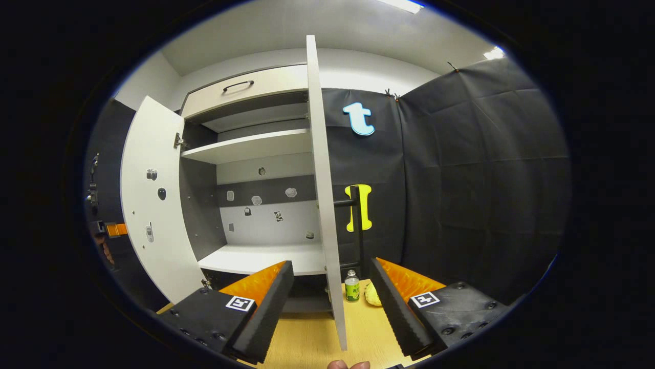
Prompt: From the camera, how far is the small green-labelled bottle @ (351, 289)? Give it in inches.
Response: 23.1

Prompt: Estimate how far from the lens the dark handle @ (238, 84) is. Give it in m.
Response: 0.368

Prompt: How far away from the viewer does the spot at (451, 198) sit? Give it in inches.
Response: 27.6

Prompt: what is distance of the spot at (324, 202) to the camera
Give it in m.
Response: 0.164

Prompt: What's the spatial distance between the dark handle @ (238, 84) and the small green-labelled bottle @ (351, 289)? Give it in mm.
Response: 982

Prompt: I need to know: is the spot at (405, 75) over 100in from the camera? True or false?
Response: False

